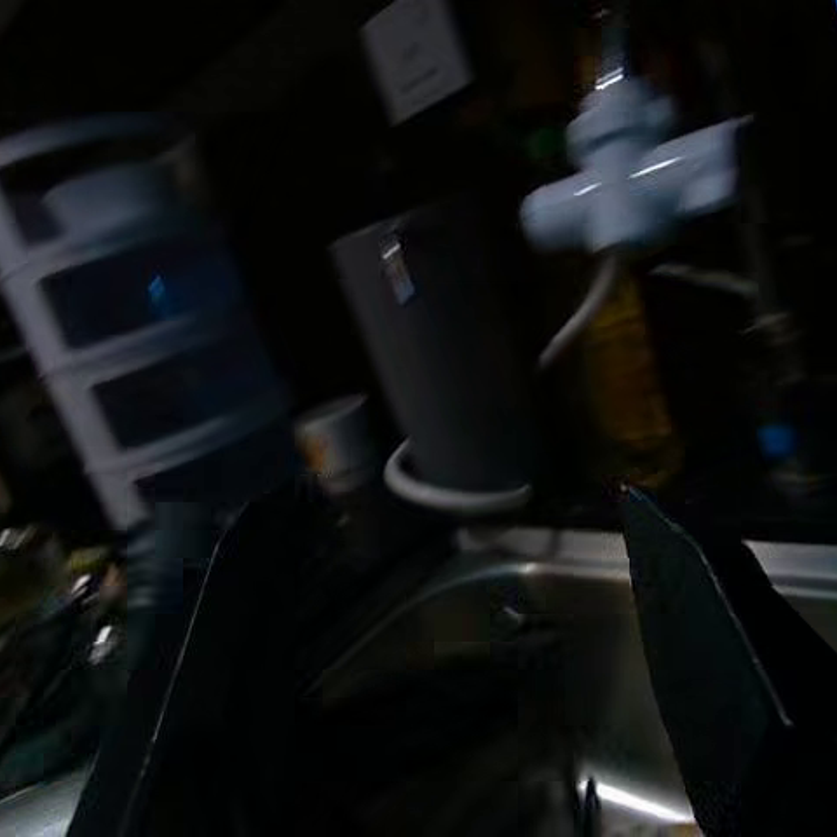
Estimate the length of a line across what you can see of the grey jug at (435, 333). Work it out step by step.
Physical size: about 21.8 cm
Edges: (406, 212), (480, 514)
Size in the image = sqrt((480 - 406)^2 + (514 - 212)^2) = 311 px
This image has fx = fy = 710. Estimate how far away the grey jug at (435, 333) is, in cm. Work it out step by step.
Depth = focal length * physical size / size in the image = 710 * 21.8 / 311 = 49.8 cm
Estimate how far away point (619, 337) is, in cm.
47.2
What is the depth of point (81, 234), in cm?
65.2
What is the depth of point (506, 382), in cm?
51.8
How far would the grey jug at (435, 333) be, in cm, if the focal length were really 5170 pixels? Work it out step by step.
Depth = focal length * physical size / size in the image = 5170 * 21.8 / 311 = 362.4 cm
